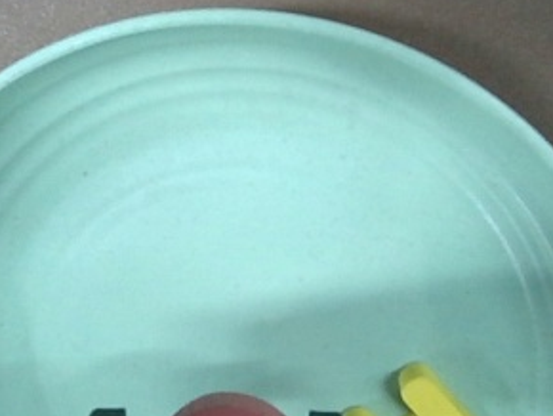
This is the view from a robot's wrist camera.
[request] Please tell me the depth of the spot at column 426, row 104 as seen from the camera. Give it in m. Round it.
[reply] approx. 0.17 meters
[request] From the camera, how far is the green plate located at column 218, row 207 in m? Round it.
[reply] approx. 0.19 meters
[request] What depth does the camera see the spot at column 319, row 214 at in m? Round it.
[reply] approx. 0.19 meters
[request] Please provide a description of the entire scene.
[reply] A large, round, mint-green plate with faint concentric ridges fills most of the view and rests on a greyish-brown surface. At the bottom edge, a reddish rounded object appears between two small dark shapes, with yellow objects towards the right. A soft shadow falls across the lower part of the plate.
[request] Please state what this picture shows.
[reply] The picture shows a close view of a mint-green plate with a reddish rounded object and yellow objects partly visible along the bottom edge.
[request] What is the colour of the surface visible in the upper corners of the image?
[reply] Greyish brown
